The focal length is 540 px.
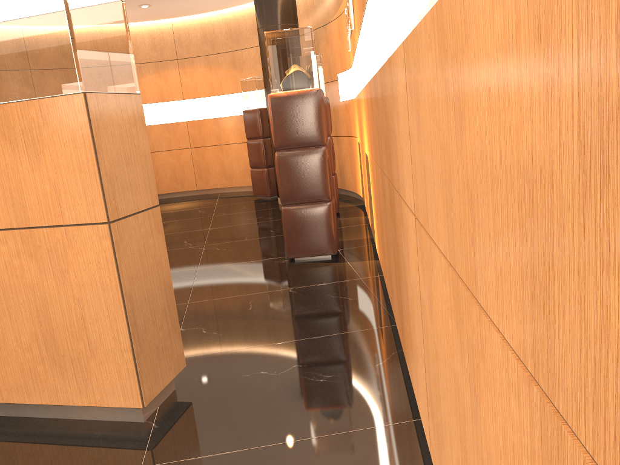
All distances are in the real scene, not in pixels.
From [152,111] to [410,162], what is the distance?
9.55 metres

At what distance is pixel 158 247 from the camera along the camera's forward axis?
252 centimetres

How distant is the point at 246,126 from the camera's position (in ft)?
29.6

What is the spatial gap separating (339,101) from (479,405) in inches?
294

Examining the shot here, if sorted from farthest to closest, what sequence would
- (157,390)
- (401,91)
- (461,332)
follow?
(157,390), (401,91), (461,332)

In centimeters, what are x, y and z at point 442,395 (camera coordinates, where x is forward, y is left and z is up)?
(141, -35, -43)

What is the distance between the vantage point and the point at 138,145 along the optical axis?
2401 mm

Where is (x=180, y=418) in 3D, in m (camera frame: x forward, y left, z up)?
(2.43, 0.58, -0.84)

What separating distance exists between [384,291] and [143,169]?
2.02 m

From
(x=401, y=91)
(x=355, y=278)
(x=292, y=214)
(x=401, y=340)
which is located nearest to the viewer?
(x=401, y=91)

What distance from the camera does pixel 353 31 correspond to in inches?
210

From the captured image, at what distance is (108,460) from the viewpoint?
217cm

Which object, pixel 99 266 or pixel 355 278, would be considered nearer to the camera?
pixel 99 266

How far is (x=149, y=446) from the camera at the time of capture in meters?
2.24

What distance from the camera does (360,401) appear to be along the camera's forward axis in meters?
2.40

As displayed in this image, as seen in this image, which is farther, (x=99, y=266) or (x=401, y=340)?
(x=401, y=340)

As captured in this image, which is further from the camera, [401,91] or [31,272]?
[31,272]

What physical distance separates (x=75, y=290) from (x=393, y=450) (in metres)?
1.46

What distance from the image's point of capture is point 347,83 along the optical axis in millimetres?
7558

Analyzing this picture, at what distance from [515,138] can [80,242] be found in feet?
6.58

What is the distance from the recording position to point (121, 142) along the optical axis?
89.6 inches

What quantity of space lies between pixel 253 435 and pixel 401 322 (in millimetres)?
850

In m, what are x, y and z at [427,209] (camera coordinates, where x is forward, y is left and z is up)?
(1.36, -0.30, 0.06)
